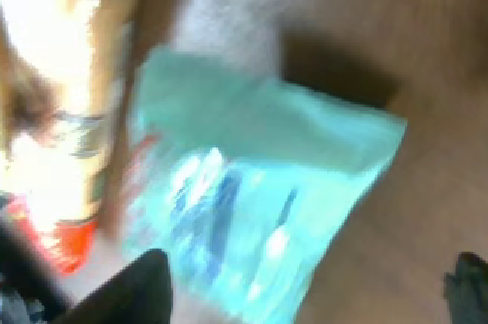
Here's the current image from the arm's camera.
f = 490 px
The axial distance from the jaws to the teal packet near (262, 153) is 3.7 cm.
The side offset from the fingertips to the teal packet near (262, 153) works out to 1.2 cm left.
